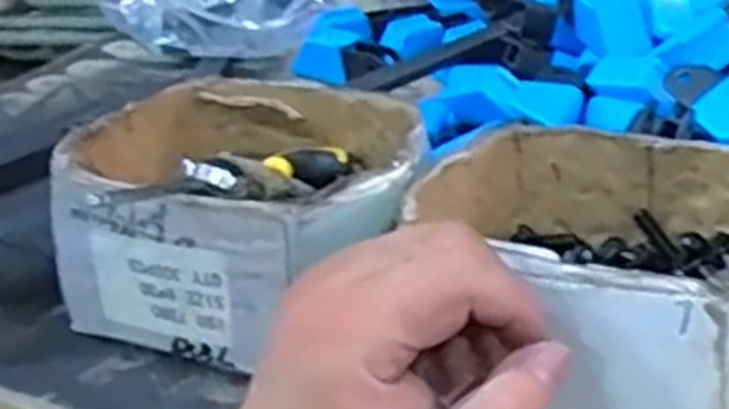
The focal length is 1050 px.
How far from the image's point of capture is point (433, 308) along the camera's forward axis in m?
0.329

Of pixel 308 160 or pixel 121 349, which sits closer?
pixel 121 349

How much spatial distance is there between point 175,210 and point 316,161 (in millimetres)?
122

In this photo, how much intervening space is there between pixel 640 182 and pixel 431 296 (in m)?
0.189

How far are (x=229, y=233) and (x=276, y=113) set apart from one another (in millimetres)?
139

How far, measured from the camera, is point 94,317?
0.505 meters

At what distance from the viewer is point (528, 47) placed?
0.695 meters

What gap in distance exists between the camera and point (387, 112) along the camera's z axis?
1.778ft

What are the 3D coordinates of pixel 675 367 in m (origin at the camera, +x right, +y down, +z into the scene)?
(0.109, 0.057, 0.362)

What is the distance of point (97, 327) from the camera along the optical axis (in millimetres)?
505

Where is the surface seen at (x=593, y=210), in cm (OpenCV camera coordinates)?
(11.0, 0.3, 49.9)

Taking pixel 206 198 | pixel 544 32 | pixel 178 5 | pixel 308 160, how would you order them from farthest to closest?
1. pixel 178 5
2. pixel 544 32
3. pixel 308 160
4. pixel 206 198

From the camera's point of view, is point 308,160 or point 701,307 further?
point 308,160

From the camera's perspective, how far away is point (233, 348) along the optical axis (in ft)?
1.522

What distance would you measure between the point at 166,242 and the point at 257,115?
13.8 cm

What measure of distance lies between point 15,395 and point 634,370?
0.880 ft

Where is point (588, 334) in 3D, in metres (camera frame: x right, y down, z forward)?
(0.081, 0.047, 0.374)

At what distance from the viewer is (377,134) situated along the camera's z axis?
0.553 meters

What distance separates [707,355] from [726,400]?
2.1 cm

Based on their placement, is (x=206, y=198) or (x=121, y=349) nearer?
(x=206, y=198)

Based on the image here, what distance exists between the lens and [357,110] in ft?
1.775

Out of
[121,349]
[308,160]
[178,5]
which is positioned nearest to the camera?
[121,349]

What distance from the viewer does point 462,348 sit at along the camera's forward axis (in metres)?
0.377
